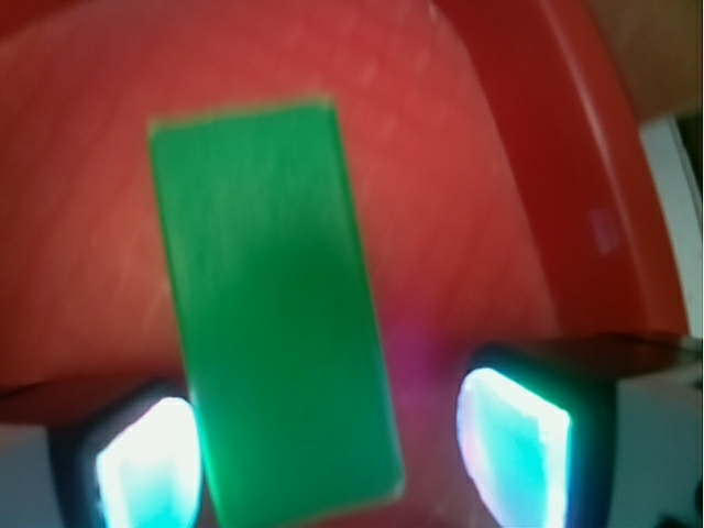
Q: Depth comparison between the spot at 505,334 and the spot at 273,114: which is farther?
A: The spot at 505,334.
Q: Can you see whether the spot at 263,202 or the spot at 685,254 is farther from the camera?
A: The spot at 685,254.
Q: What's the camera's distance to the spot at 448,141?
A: 8 cm.
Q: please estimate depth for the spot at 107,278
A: 7 cm.
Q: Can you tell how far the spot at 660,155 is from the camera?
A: 9 cm.
